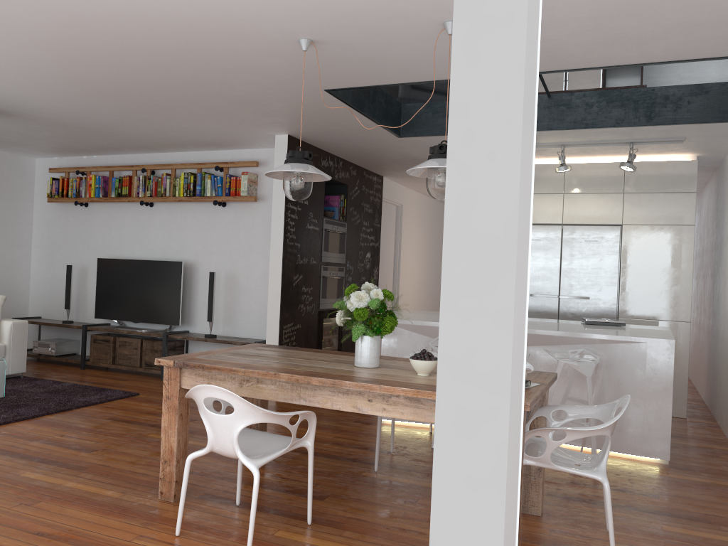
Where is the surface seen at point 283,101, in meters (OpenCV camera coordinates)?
(-0.61, -1.31, 4.80)

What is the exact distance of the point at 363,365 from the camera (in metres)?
3.25

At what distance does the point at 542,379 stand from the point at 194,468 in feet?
6.97

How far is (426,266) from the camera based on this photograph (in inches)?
397

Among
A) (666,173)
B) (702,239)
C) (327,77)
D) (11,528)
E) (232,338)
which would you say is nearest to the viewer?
(11,528)

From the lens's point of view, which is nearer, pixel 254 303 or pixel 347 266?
pixel 254 303

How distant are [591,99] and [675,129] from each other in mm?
713

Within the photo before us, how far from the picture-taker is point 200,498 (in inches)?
131

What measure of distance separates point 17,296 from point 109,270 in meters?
1.56

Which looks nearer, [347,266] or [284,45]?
[284,45]

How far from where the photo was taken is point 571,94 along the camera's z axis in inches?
206

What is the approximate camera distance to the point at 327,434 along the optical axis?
4745 mm

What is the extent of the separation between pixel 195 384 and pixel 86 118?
3.54 meters

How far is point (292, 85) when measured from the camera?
14.4 feet

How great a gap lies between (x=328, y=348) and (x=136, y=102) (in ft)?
10.5

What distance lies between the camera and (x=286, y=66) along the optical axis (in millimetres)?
3979

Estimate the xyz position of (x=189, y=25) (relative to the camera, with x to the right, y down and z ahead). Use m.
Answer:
(-0.94, -1.33, 3.38)

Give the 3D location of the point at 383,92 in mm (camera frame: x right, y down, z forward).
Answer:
(167, -1547, 5389)

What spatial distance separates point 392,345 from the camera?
508 centimetres

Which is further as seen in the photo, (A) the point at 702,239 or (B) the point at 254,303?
(A) the point at 702,239

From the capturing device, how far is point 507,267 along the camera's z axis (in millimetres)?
718

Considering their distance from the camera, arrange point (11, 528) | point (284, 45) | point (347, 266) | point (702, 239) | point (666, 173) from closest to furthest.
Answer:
1. point (11, 528)
2. point (284, 45)
3. point (666, 173)
4. point (347, 266)
5. point (702, 239)

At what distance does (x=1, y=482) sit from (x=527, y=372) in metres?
2.91
